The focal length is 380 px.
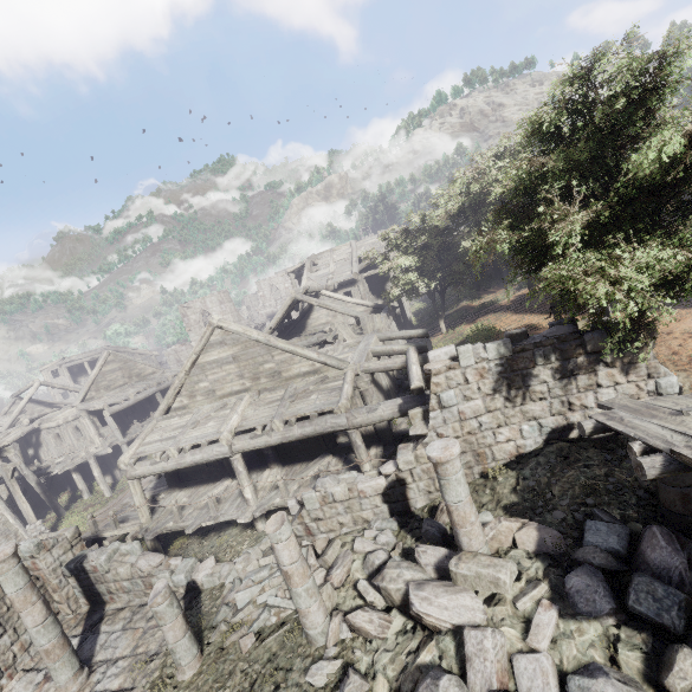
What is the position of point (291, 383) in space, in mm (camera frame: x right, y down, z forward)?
(-2049, 1448, 14127)

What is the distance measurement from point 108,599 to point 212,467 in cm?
519

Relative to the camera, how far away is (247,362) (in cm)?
1443

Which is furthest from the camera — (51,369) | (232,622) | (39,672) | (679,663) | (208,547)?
(51,369)

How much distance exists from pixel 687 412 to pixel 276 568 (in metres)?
9.39

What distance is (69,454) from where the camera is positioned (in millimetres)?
26559

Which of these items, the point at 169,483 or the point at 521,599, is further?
the point at 169,483

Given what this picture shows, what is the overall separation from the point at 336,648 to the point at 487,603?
3.32 metres

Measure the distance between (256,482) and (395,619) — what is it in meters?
7.09

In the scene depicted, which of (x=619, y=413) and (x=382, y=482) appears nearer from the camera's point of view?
(x=619, y=413)

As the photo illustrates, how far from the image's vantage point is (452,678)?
17.0ft

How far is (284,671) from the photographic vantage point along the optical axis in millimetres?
7283

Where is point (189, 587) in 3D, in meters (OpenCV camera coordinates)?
(-4.75, 7.35, 11.22)

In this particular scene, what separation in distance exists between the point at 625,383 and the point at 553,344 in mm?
1786

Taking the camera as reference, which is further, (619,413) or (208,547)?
(208,547)

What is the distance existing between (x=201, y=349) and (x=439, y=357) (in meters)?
9.53

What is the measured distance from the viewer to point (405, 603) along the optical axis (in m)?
6.88

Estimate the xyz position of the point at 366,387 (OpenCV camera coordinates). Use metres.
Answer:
(0.72, 1.54, 13.72)

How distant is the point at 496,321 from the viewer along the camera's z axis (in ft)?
64.5

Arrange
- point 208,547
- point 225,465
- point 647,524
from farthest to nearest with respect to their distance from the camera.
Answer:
point 225,465 > point 208,547 > point 647,524

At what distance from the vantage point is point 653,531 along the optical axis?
18.6 ft

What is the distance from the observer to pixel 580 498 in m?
7.19

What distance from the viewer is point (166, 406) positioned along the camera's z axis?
1554 centimetres
